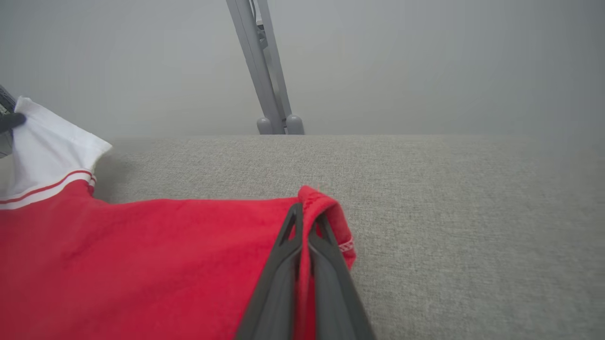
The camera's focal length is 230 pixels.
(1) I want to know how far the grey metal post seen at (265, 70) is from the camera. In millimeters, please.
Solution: 513mm
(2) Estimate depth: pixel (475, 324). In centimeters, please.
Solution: 10.9cm
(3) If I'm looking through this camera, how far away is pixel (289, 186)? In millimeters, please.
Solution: 205mm
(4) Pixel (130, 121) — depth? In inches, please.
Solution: 29.5in
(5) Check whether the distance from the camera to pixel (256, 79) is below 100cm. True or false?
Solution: true
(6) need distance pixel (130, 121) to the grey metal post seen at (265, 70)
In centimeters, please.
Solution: 53.6cm
